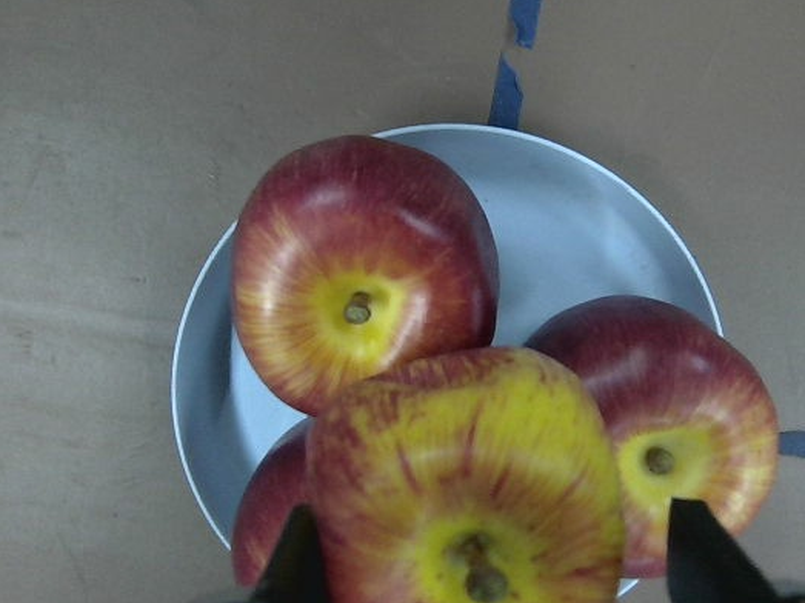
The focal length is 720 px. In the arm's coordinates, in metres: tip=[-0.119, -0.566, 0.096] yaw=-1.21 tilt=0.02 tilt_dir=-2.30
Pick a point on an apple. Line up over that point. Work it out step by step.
Apple: at (471, 499)
Spot straight below the gripper: (496, 531)
Offset right in the image ≈ -0.006 m
Offset up in the image ≈ 0.020 m
Image right, in the arm's axes = (cos(yaw), sin(yaw)) = (cos(-1.21), sin(-1.21)) = (0.353, -0.936)
Image up, in the arm's axes = (-sin(yaw), cos(yaw)) = (0.936, 0.353)
Move = offset right × image right + offset up × image up = -0.006 × (0.353, -0.936) + 0.020 × (0.936, 0.353) = (0.017, 0.013) m
Target = tip + move = (-0.119, -0.566) + (0.017, 0.013) = (-0.102, -0.553) m
Length of the move = √(0.017² + 0.013²) = 0.021 m
Already lined up (within 0.02 m)? 0.021 ≥ 0.02, so no
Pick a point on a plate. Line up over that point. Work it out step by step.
Plate: at (594, 234)
Spot straight below the gripper: (496, 531)
Offset right in the image ≈ 0.041 m
Offset up in the image ≈ 0.059 m
Image right, in the arm's axes = (cos(yaw), sin(yaw)) = (cos(-1.21), sin(-1.21)) = (0.353, -0.936)
Image up, in the arm's axes = (-sin(yaw), cos(yaw)) = (0.936, 0.353)
Move = offset right × image right + offset up × image up = 0.041 × (0.353, -0.936) + 0.059 × (0.936, 0.353) = (0.070, -0.018) m
Target = tip + move = (-0.119, -0.566) + (0.070, -0.018) = (-0.049, -0.584) m
Length of the move = √(0.070² + (-0.018)²) = 0.072 m
Already lined up (within 0.02 m)? 0.072 ≥ 0.02, so no
